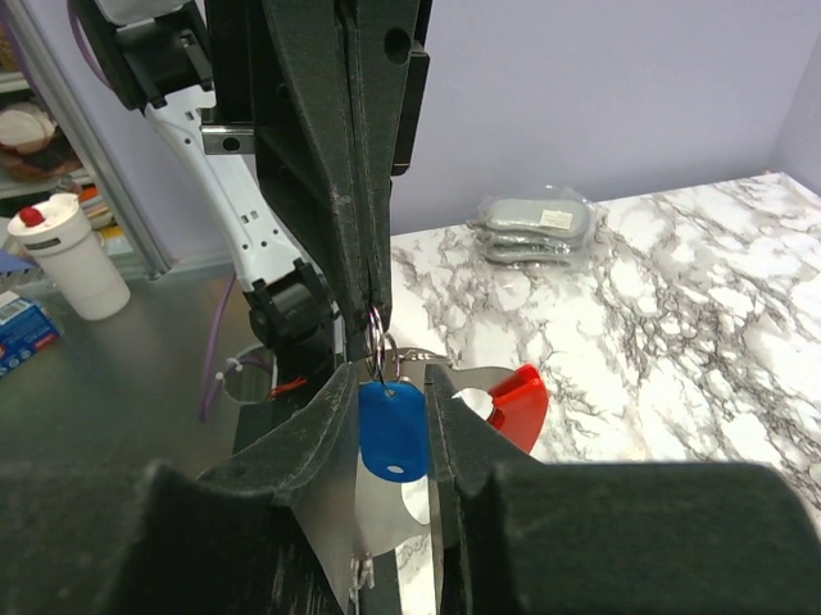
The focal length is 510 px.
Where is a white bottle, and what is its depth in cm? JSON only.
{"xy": [53, 229], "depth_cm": 63.3}
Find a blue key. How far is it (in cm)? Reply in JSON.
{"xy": [391, 419], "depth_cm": 14.4}
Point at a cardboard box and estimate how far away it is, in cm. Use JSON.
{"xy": [27, 327], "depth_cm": 67.5}
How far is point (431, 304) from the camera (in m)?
0.69
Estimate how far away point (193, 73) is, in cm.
45.2
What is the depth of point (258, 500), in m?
0.05
